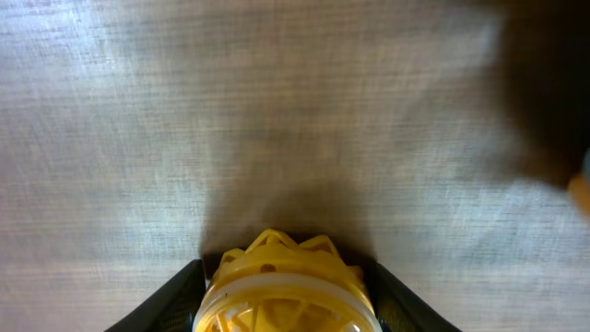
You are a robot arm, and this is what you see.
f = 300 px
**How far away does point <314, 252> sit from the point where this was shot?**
I'd say 0.083 m.

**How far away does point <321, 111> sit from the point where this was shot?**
I'd say 0.074 m.

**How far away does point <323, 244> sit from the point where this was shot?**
I'd say 0.086 m.

